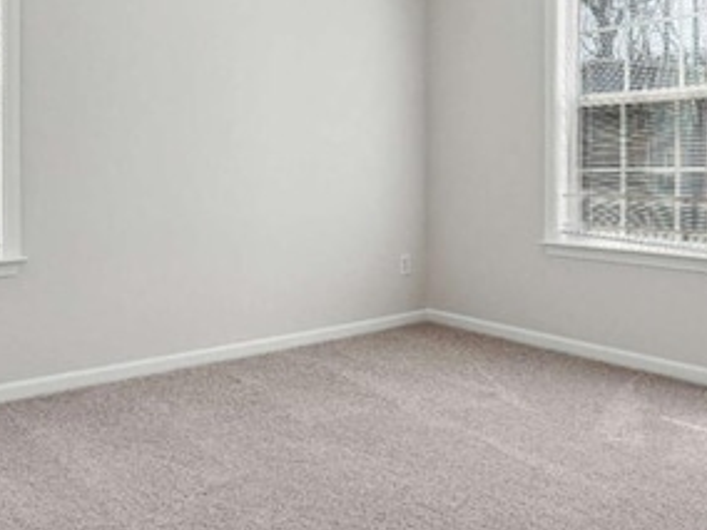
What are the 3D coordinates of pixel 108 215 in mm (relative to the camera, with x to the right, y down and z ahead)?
(-1198, -245, 3660)

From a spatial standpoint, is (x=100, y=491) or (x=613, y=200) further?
(x=613, y=200)

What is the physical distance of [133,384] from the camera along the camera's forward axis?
3717 mm

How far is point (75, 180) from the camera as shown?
11.5ft

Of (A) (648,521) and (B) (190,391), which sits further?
(B) (190,391)

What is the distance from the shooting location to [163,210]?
3859 millimetres

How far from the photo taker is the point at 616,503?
8.54ft

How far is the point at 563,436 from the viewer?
10.5 feet

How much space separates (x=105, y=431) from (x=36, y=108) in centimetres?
146

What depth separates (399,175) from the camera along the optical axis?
5.00 m

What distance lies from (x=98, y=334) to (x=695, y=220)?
297cm

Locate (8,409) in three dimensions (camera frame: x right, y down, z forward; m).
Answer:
(-1.50, 0.62, 3.30)

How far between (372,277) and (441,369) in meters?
0.98

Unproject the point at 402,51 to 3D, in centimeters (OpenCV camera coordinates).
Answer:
(30, -139, 491)

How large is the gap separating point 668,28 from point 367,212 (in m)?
1.95

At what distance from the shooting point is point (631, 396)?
147 inches

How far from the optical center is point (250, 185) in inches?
166

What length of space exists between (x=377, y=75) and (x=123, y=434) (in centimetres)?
274

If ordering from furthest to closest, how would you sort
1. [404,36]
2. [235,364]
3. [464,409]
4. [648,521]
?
1. [404,36]
2. [235,364]
3. [464,409]
4. [648,521]

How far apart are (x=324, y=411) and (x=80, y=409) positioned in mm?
1055

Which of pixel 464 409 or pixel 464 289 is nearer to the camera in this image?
pixel 464 409

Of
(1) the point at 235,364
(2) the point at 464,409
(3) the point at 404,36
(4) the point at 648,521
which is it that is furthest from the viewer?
(3) the point at 404,36

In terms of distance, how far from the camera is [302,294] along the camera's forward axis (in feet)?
14.9
